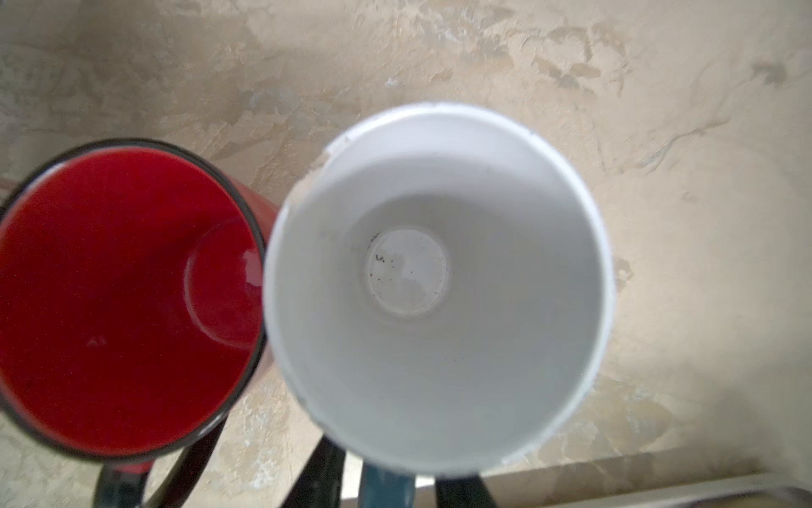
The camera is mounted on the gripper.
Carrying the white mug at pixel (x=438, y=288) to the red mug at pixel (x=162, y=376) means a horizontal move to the left in the frame.
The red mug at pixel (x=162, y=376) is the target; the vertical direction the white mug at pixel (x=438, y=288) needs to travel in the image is down.
